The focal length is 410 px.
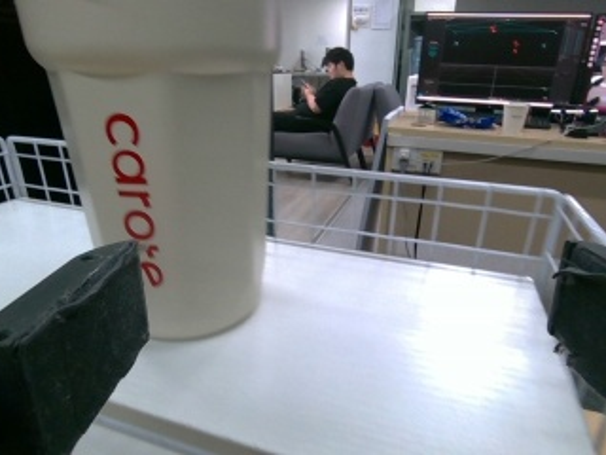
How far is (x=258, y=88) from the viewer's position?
154 mm

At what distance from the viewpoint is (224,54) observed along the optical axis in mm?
132

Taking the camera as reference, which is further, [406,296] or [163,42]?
[406,296]

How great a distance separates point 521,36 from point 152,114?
1850 mm

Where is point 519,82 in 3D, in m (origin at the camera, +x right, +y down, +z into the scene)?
(0.880, -0.588, 1.639)

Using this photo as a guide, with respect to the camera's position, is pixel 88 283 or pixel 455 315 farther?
pixel 455 315

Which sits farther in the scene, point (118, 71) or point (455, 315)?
point (455, 315)

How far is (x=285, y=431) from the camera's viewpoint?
0.13 m

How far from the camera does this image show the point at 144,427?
137 mm

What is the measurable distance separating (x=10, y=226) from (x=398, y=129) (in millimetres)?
1327

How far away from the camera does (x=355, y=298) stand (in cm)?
20.4

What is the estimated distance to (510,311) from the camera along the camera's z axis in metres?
0.19

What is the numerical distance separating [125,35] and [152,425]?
4.81 inches

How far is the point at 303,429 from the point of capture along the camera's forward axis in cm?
13.2

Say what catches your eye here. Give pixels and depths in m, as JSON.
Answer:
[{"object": "tumbler", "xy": [161, 162], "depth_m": 0.141}, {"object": "white shelf", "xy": [404, 349], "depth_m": 0.169}]

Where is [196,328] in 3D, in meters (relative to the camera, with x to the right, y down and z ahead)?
(-0.044, 0.042, 0.170)

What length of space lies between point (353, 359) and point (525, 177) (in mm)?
1435

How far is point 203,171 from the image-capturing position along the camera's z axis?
147 mm
